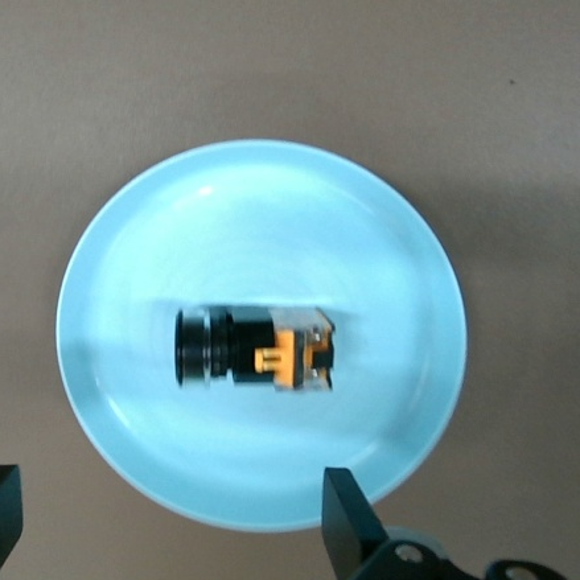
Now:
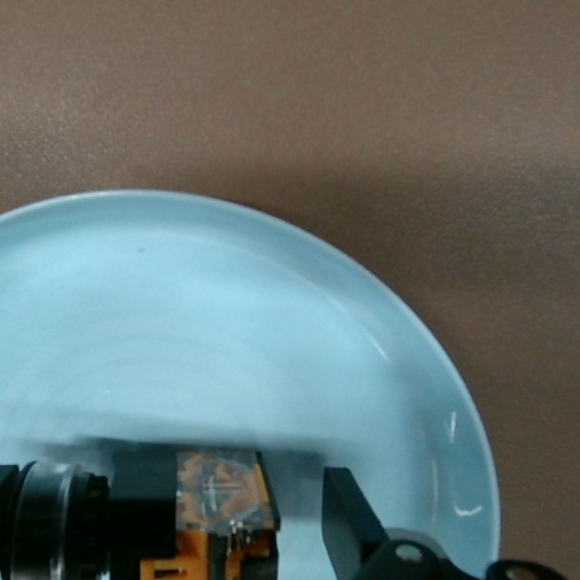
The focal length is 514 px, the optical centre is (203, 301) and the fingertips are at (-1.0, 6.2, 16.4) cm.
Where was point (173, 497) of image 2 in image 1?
[271, 319]
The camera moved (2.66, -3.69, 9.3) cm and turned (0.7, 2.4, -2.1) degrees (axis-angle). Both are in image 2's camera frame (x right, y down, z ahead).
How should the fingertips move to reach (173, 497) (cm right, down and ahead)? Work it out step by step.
In image 1: (271, 319)
Lens distortion: small
With the camera's turn undone = (271, 319) rotated by (-0.7, -2.4, 2.1) degrees = (248, 327)
Parallax in y = 327 − 497 = -170 px
Pixels from centre = 327 − 301 = 26 px
Depth = (focal length × move down − pixels from centre × move ahead) / parallax = (514 × (-3.69) − 26 × 9.3) / (-170) = (-1896.66 − 241.8) / (-170) = -2138.46 / (-170) = 12.6 cm
Right of the camera = (x − centre x) × depth / focal length = (173 − 203) × 12.6 / 514 = -0.7 cm
Down from the camera = (y − centre y) × depth / focal length = (497 − 301) × 12.6 / 514 = 4.8 cm
From the fingertips = (right, down, depth) − fingertips = (-0.7, 4.8, 12.6) − (-1.0, 6.2, 16.4) = (0.3, -1.4, -3.8) cm
Between the fingers? maybe
